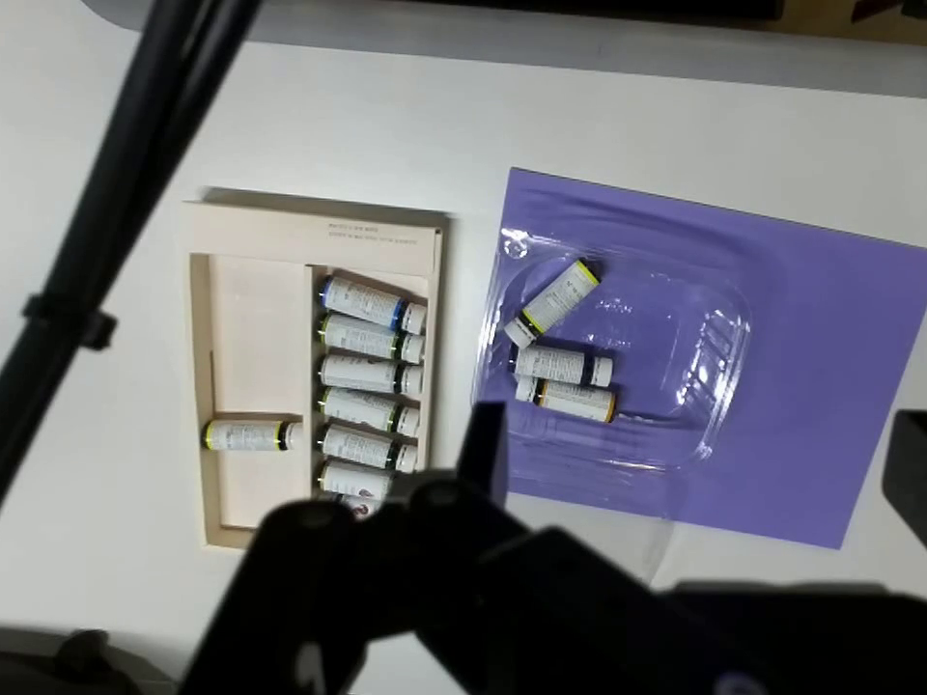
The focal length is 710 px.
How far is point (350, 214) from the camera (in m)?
0.515
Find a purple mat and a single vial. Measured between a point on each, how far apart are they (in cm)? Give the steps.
Purple mat: at (826, 338), depth ~ 55.3 cm
Single vial: at (245, 435), depth ~ 55.7 cm
Difference in the image plane ~ 46.1 cm
Depth difference = 55.7 - 55.3 = 0.4 cm
Distance = sqrt(difference in the image plane**2 + depth difference**2) = sqrt(46.1**2 + 0.4**2) = 46.1 cm
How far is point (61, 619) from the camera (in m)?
0.649
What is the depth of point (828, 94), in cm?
49.8
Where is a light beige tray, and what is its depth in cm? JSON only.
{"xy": [300, 230], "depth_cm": 50.2}
